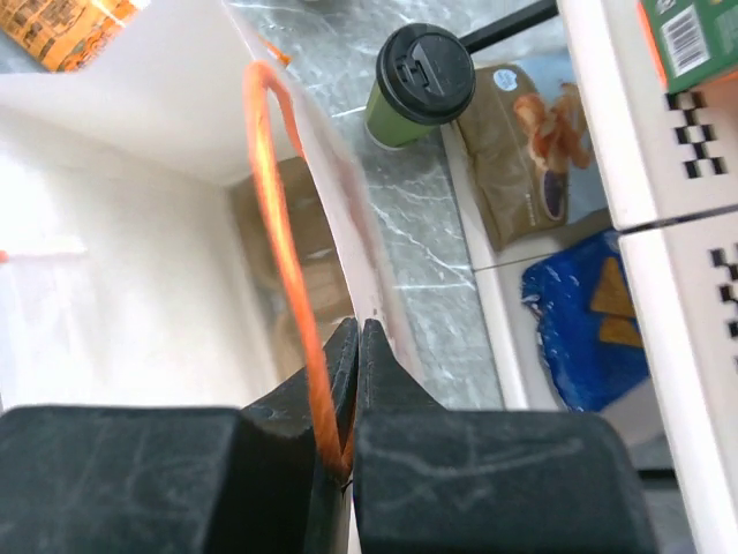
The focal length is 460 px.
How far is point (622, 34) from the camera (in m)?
0.30
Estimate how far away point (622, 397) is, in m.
0.48
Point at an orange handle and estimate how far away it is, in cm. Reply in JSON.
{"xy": [324, 414], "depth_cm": 7.6}
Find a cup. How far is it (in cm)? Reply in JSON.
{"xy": [423, 85], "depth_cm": 38.1}
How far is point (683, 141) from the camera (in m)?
0.30
